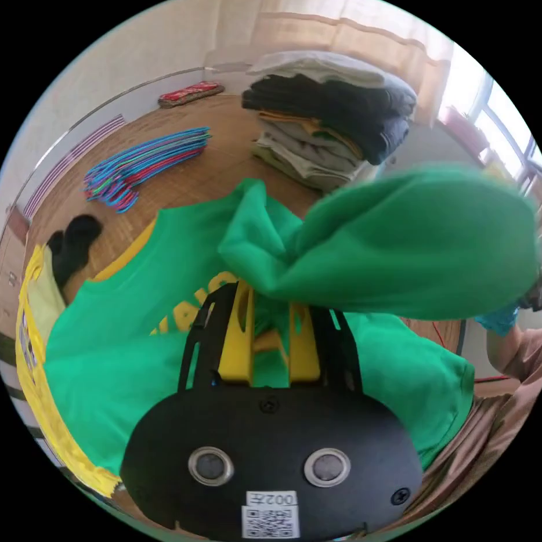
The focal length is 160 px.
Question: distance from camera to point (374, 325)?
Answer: 21.7 cm

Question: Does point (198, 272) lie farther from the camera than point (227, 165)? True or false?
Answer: False

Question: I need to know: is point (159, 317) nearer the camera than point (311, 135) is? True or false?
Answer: True

